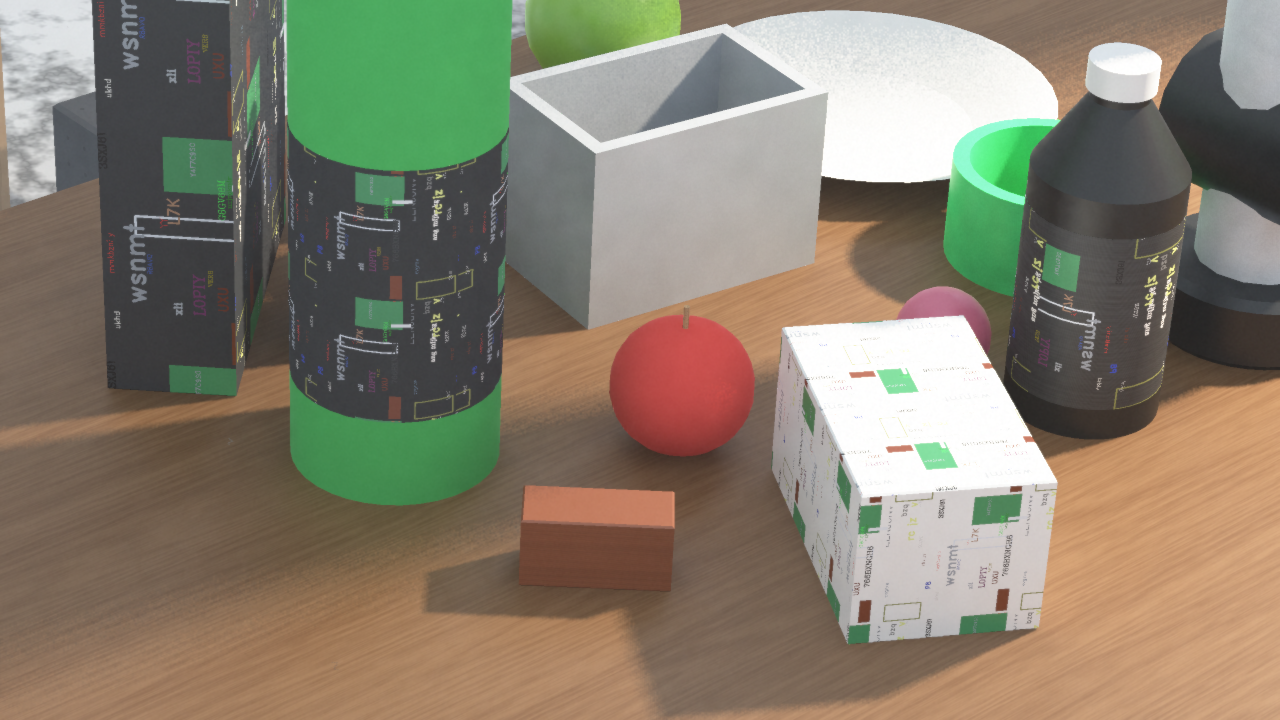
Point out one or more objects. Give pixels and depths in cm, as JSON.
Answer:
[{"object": "bin", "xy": [665, 181], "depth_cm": 150.3}]

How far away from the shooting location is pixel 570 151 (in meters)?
1.491

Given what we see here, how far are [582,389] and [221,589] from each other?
21.3 centimetres

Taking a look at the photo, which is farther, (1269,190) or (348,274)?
(1269,190)

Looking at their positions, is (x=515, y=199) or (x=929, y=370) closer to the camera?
(x=929, y=370)

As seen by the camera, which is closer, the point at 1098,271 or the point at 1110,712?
the point at 1110,712

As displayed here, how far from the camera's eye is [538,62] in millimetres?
1748

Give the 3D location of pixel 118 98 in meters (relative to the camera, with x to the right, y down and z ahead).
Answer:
(-0.213, -0.107, 1.384)

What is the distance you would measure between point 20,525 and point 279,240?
0.831 feet

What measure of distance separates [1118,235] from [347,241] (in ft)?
1.058

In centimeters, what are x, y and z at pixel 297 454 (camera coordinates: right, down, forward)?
(-14.2, 3.9, 140.6)

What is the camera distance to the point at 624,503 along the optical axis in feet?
4.404

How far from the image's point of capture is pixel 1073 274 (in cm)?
142.0

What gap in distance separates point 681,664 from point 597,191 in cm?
26.4

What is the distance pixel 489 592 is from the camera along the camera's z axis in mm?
1340

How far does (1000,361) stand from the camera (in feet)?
4.958

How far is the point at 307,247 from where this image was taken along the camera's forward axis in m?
1.346

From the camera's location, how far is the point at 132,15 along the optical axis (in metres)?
1.365
